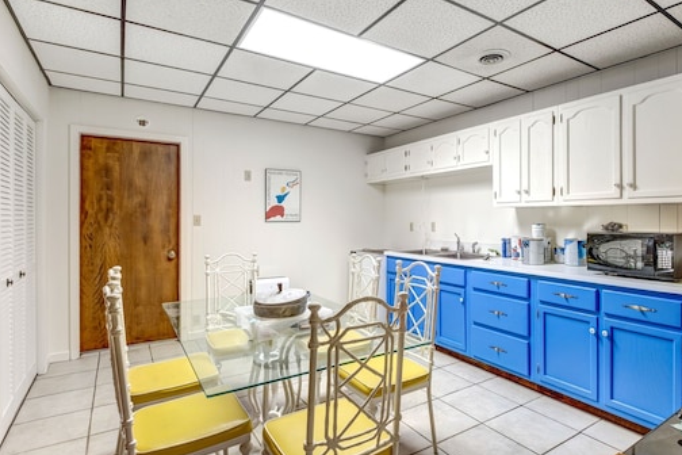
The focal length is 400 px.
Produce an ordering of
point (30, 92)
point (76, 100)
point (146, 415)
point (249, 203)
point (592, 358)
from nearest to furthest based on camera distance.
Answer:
1. point (146, 415)
2. point (592, 358)
3. point (30, 92)
4. point (76, 100)
5. point (249, 203)

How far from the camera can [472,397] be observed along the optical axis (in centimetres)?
285

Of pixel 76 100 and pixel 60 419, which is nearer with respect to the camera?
pixel 60 419

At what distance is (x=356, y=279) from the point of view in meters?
3.44

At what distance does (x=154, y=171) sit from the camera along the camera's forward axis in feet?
13.8

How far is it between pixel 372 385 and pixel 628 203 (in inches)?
84.3

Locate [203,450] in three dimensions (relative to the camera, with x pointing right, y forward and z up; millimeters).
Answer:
(-542, 1664, -893)

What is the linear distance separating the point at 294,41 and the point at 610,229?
2622mm

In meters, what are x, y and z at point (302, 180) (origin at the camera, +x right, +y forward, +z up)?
(-0.44, 4.91, 0.56)

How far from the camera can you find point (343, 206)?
520 centimetres

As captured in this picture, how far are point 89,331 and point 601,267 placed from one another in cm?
440

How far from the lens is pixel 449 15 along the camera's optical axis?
2.25m

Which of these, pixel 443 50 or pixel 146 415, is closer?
pixel 146 415

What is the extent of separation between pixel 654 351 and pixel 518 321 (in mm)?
909

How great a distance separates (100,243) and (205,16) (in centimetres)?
258

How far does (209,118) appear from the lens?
173 inches

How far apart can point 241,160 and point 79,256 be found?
1761 mm

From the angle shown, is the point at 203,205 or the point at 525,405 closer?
the point at 525,405

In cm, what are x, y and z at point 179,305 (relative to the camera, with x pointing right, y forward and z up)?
(-118, 310, -58)

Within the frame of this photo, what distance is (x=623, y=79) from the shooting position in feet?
9.12

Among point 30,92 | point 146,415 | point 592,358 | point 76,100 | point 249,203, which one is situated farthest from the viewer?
point 249,203

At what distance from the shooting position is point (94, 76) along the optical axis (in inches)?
137

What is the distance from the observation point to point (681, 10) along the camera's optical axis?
2.06 metres
